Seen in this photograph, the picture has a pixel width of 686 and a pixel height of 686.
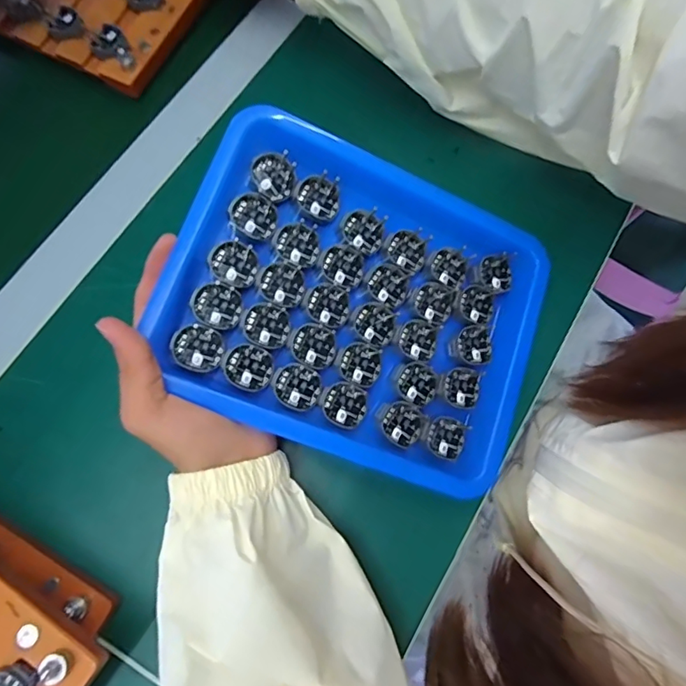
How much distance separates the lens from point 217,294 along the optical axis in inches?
11.47

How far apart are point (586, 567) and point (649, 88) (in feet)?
0.712

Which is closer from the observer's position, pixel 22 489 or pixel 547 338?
pixel 22 489

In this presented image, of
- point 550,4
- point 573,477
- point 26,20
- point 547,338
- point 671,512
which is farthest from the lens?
point 26,20

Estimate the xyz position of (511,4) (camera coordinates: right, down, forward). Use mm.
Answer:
(91, -183, 274)

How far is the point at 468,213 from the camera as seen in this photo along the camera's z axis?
322 millimetres

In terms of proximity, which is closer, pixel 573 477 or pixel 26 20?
pixel 573 477

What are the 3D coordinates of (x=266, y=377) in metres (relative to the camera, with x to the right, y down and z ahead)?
(-0.044, 0.020, 0.292)

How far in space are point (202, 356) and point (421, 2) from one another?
0.803 feet

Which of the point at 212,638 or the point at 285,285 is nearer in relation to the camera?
the point at 212,638

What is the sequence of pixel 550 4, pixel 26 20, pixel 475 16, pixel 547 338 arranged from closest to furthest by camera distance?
pixel 550 4
pixel 475 16
pixel 547 338
pixel 26 20

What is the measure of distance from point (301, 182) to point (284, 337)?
0.315ft

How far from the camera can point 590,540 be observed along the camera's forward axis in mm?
223

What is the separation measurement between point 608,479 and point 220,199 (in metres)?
0.245

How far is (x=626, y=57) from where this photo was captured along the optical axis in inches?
9.51

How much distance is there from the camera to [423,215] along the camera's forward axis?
0.326m

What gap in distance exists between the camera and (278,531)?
268 mm

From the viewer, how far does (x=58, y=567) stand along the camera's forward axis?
28.1cm

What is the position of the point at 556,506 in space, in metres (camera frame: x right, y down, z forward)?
(0.098, 0.075, 0.233)

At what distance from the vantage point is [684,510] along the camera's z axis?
0.206 m

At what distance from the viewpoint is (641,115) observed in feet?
0.795

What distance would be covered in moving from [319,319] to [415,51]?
185 mm

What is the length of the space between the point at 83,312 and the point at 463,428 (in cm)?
26.1
